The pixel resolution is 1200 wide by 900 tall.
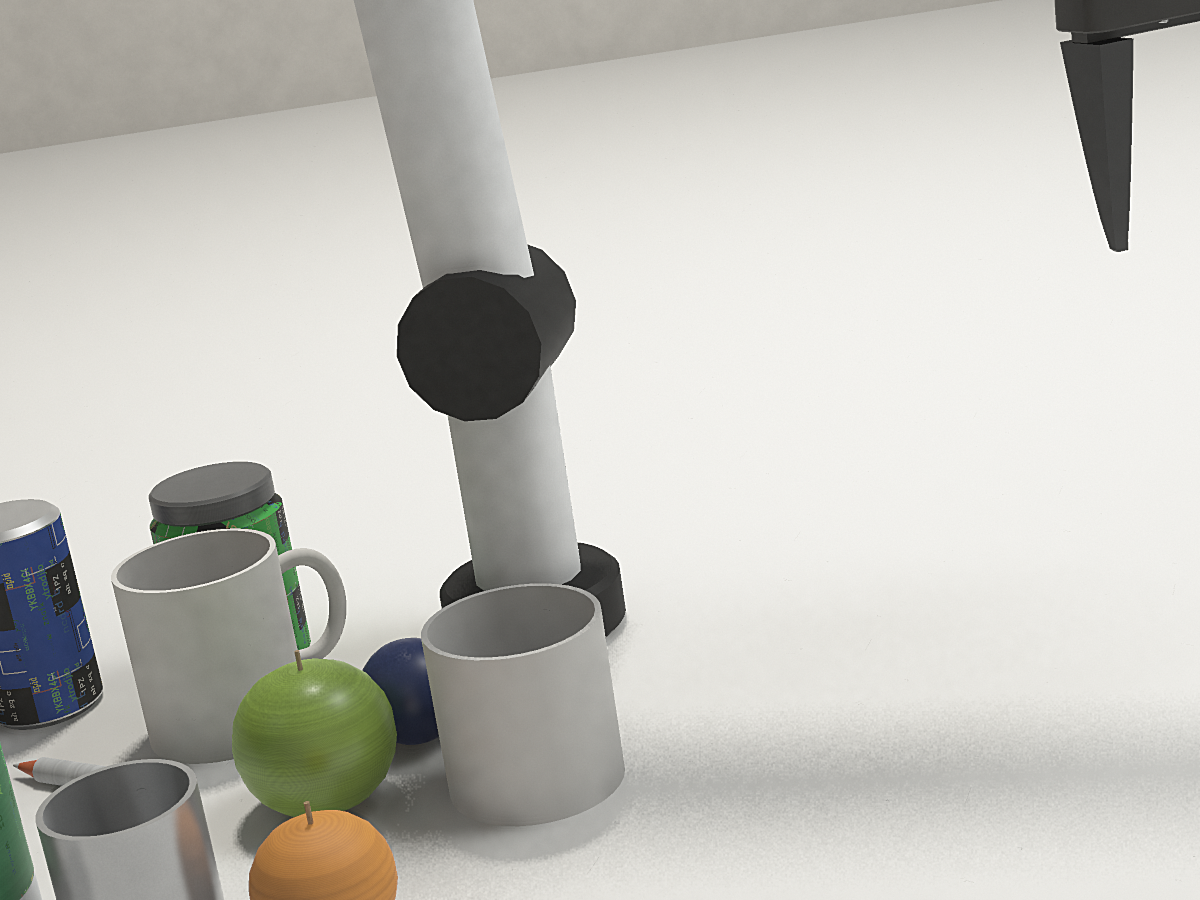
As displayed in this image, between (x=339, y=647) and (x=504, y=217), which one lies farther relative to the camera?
(x=339, y=647)

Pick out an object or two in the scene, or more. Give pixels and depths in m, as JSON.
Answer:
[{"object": "mug", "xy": [211, 631], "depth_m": 0.967}]

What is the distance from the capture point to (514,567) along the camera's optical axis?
1.059m

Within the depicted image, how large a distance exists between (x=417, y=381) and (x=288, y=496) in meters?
0.421

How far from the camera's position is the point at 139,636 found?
38.43 inches

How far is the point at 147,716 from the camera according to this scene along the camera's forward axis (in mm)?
1002

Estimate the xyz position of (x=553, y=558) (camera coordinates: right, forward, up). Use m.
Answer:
(-0.027, 1.063, -0.063)

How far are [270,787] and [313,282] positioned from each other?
1334 millimetres

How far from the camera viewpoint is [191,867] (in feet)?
2.517

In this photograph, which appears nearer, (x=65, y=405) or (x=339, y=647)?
(x=339, y=647)

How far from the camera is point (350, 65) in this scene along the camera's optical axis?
152.88 inches

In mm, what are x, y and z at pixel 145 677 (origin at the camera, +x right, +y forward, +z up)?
(-246, 986, -123)

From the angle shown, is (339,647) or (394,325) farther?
(394,325)

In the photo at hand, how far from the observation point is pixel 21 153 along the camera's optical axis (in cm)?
380.1

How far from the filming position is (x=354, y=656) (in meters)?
1.099

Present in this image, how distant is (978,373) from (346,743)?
750 millimetres

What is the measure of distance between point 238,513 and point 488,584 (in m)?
0.151

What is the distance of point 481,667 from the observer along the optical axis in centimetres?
85.4
